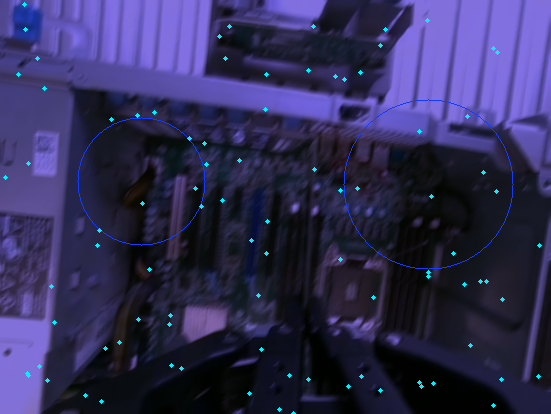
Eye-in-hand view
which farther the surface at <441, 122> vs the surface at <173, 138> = the surface at <173, 138>
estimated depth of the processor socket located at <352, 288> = 38.5 centimeters
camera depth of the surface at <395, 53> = 39.2 centimeters
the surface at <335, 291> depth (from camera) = 38.4 centimeters
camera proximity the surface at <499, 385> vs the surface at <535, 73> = the surface at <499, 385>
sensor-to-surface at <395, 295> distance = 39.3 centimeters
